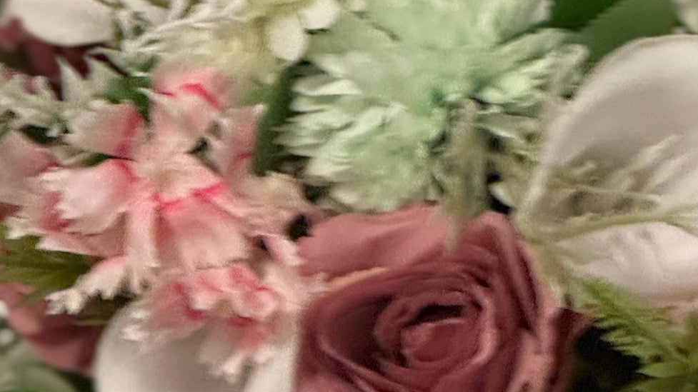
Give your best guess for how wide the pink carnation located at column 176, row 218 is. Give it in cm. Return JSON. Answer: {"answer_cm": 6.0}
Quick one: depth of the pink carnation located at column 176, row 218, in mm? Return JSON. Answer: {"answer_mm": 412}
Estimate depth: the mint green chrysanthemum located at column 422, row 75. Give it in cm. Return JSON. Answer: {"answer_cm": 43.0}
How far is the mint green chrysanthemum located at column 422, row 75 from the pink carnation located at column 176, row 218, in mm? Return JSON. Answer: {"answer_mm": 62}
